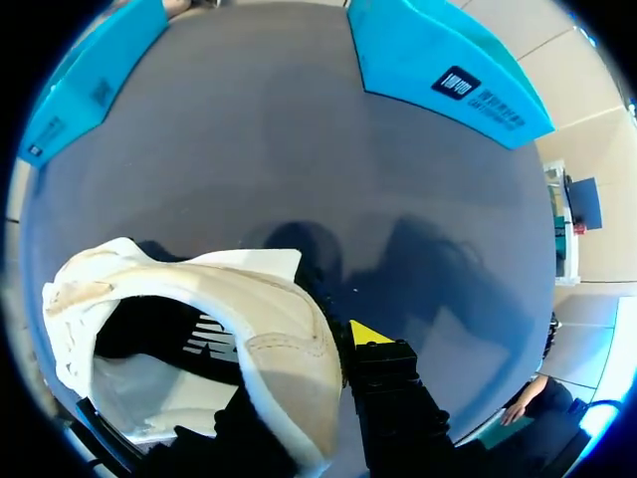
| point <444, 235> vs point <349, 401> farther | Point <444, 235>. |
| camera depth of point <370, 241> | 8.2 inches. |
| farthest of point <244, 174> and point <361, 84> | Point <361, 84>. |
